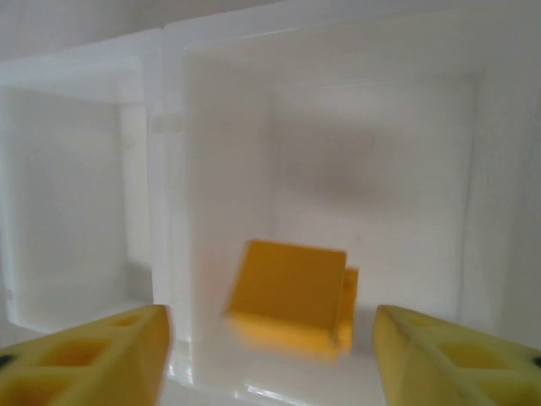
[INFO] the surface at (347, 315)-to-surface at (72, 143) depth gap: 93 mm
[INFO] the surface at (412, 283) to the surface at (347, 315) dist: 72 mm
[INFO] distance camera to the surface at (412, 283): 167 mm
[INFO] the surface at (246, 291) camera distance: 117 mm
